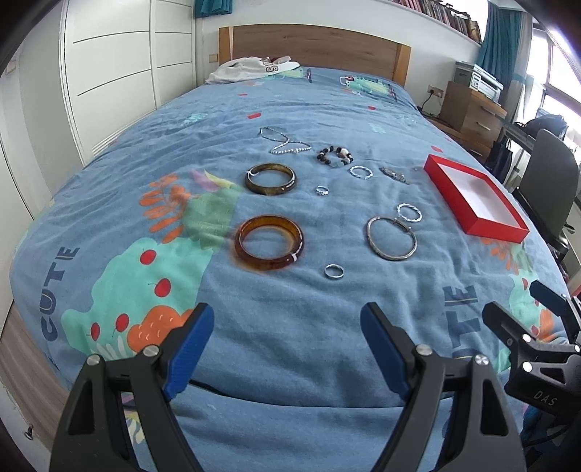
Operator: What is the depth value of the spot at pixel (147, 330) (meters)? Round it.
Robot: 0.17
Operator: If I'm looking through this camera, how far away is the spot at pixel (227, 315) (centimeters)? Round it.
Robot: 19
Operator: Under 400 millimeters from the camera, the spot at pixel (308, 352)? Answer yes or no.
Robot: yes
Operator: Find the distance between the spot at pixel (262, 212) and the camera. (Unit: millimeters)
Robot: 277
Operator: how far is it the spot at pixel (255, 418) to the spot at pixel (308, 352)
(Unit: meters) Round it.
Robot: 0.07
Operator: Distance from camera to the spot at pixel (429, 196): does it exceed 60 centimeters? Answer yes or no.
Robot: no
